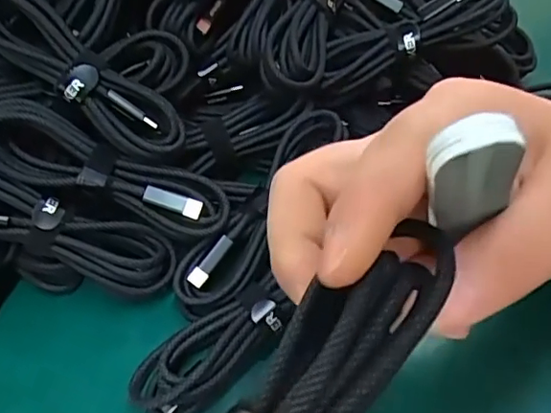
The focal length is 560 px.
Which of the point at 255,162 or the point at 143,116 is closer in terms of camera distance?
the point at 143,116

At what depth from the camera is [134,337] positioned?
261 millimetres

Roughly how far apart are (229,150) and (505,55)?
17.4 cm

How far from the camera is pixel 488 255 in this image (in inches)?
5.30

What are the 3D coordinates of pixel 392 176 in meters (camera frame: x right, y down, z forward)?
(0.025, -0.006, 0.123)

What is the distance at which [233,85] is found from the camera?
32.1cm

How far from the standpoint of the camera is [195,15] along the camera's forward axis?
0.953 feet

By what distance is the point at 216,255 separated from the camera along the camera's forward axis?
0.256 metres

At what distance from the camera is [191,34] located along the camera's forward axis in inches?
11.57

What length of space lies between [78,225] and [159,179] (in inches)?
1.65

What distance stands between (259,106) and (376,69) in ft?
0.214

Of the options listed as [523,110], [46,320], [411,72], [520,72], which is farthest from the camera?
[520,72]

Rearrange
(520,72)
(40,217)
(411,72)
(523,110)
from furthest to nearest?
(520,72) → (411,72) → (40,217) → (523,110)

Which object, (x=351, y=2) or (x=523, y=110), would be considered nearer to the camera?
(x=523, y=110)

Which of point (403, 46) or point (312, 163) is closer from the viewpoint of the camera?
point (312, 163)

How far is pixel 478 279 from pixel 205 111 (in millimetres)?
220

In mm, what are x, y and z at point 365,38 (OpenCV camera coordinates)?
(49, -91, 305)

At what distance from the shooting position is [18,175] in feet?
0.802

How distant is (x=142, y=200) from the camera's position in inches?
9.82

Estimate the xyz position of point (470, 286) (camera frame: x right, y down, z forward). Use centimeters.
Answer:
(4.7, 1.9, 13.5)

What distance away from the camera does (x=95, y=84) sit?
24.9cm

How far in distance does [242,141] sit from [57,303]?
123 mm

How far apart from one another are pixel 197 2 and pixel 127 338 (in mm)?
174
